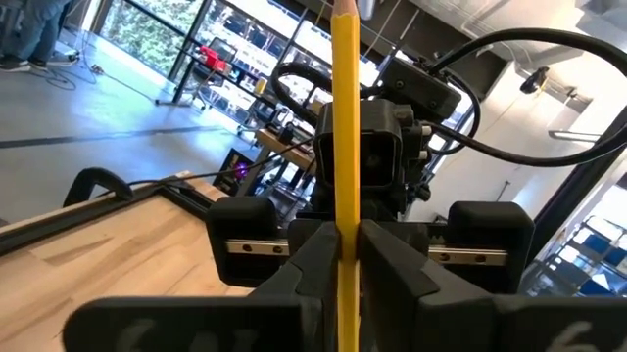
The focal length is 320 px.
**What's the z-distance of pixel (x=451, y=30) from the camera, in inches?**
163.0 inches.

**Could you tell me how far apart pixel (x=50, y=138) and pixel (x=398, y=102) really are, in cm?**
It's about 283.7 centimetres.

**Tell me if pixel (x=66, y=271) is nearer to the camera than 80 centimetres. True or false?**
true

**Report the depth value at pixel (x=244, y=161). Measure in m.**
Pixel (x=244, y=161) sits about 2.607 metres away.

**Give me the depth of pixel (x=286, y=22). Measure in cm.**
Close to 429.9 centimetres.

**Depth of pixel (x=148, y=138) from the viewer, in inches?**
124.5 inches from the camera.

